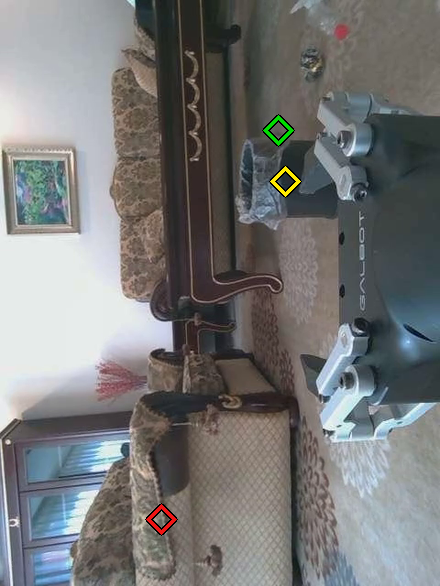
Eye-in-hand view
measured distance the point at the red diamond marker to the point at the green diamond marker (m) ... 1.6
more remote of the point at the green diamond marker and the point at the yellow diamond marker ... point at the green diamond marker
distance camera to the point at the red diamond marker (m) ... 1.2
